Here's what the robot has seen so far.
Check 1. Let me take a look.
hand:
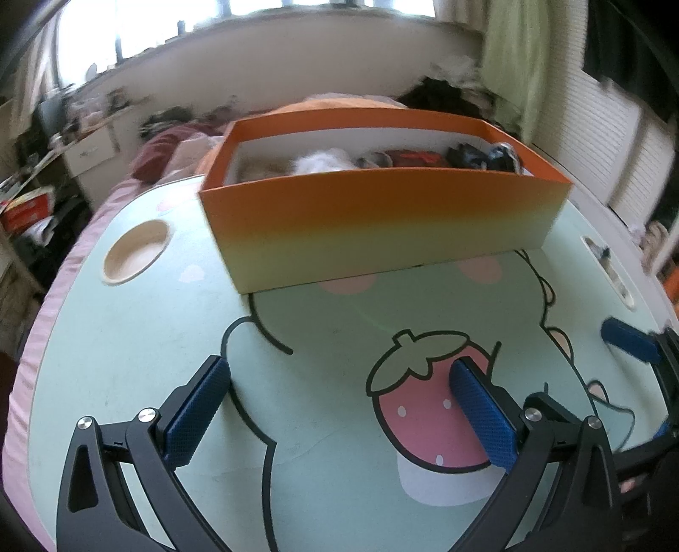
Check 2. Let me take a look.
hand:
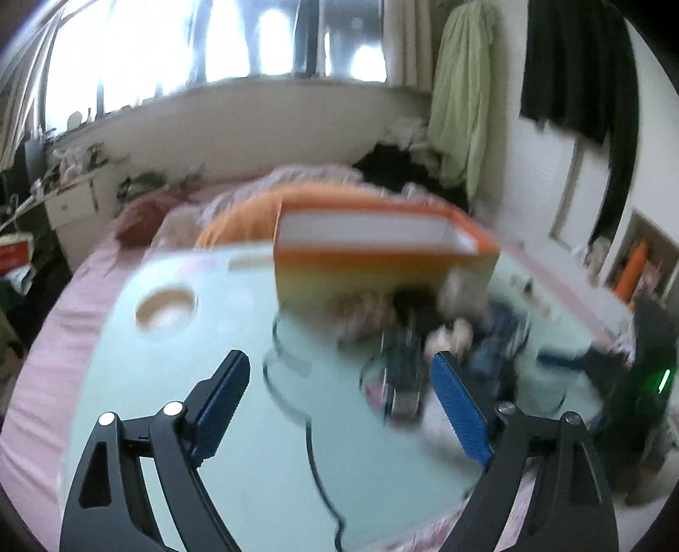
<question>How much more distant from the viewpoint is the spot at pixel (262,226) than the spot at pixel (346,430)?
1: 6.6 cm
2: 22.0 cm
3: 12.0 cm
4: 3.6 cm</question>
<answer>2</answer>
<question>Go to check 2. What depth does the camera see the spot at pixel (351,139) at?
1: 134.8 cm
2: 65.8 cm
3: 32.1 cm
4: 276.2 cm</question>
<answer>1</answer>
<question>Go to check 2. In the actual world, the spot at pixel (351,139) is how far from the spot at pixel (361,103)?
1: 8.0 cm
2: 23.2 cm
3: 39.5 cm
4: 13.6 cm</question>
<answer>2</answer>
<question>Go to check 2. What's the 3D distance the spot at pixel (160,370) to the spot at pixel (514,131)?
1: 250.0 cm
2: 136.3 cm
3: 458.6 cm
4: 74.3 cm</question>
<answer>2</answer>
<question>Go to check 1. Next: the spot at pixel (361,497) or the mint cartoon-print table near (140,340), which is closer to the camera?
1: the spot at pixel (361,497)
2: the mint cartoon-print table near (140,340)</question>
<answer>1</answer>
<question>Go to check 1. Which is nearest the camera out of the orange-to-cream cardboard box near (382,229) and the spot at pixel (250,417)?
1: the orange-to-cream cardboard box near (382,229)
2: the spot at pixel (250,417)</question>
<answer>2</answer>
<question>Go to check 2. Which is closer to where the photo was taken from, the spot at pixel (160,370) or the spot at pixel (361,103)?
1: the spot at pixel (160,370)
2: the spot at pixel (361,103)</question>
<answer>1</answer>
